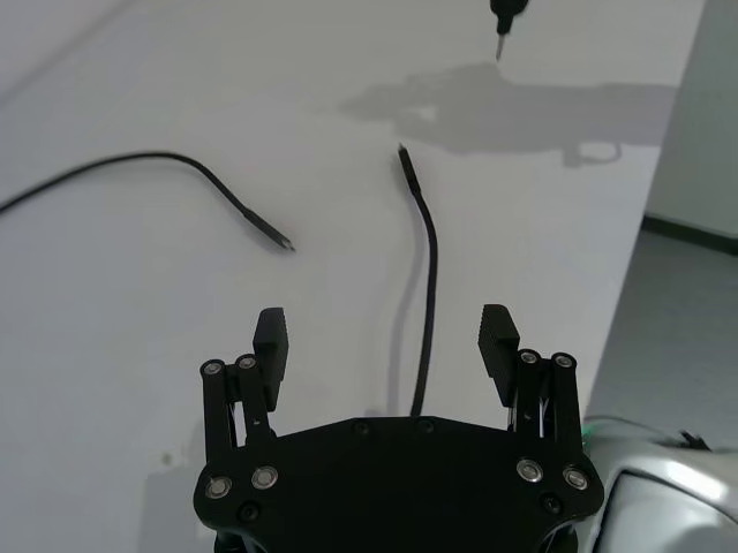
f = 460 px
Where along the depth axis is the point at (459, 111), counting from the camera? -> about 33.4 cm
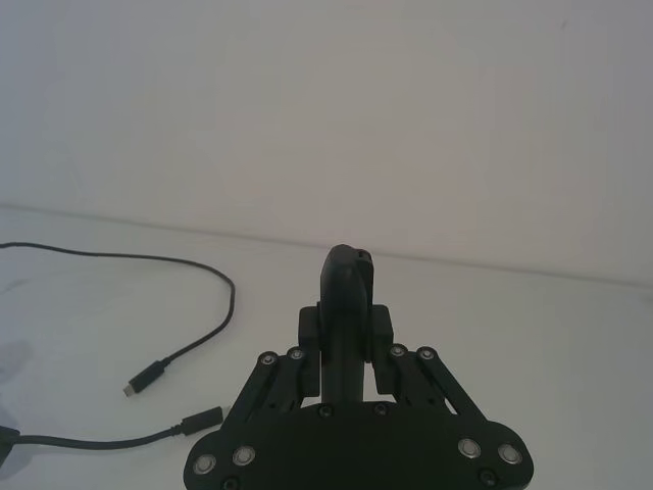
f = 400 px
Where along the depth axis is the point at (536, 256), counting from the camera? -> about 51.7 cm
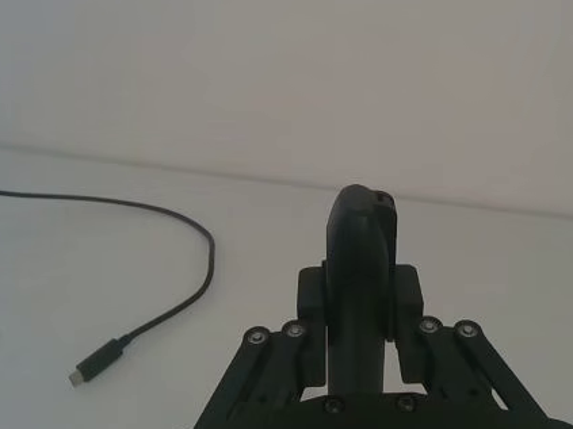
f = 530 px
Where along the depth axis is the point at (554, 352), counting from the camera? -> about 32.7 cm
